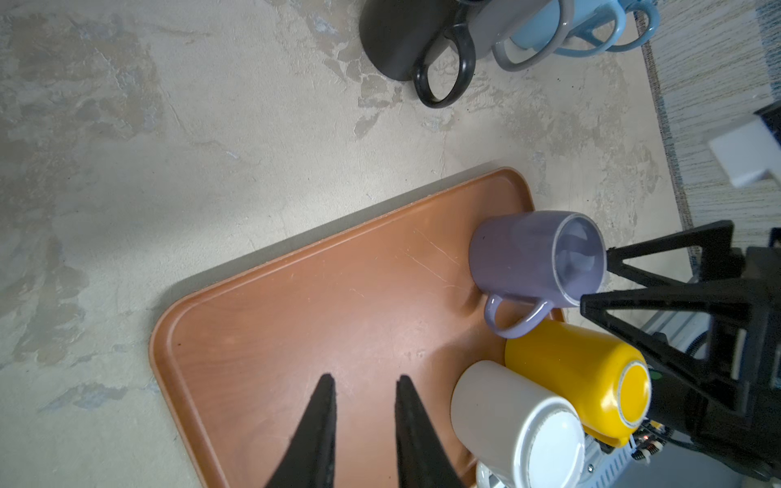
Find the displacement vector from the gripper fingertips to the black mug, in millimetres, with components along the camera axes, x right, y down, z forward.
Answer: (25, -204, 123)
